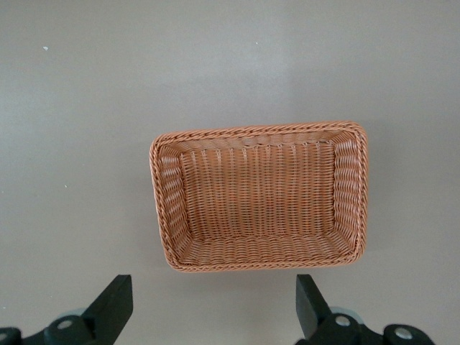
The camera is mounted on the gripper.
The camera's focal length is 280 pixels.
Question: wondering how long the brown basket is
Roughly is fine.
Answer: 332 mm

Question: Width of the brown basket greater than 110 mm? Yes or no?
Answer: yes

